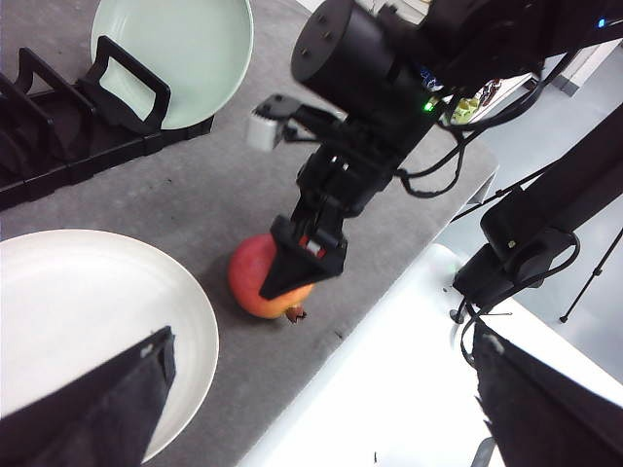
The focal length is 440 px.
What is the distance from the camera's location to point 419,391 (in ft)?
1.46

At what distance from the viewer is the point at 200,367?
356mm

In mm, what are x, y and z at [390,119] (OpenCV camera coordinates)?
(46, -79, 307)

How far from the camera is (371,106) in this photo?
0.30 metres

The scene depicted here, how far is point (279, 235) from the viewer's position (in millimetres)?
354

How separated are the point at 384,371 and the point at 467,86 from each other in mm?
282

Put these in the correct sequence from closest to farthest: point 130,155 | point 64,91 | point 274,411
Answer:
point 274,411 < point 64,91 < point 130,155

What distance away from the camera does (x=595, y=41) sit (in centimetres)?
26.4

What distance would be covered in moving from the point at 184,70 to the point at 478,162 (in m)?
0.56

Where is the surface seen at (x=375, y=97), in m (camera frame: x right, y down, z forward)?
(0.034, -0.089, 0.292)

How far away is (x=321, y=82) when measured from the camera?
282 mm

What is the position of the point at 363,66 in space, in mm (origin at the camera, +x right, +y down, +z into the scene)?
(25, -104, 277)

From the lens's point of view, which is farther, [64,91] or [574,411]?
[64,91]

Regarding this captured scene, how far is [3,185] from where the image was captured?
1.270ft

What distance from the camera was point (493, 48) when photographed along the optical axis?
10.31 inches

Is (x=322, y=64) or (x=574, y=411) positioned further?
(x=322, y=64)

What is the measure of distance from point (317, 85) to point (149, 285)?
232 millimetres

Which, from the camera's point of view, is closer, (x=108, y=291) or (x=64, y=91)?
(x=108, y=291)

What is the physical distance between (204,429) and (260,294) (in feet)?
0.37

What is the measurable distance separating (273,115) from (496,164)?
66.7 centimetres

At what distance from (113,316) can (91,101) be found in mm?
274

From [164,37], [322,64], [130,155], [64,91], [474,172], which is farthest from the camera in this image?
[474,172]

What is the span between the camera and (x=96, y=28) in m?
0.52
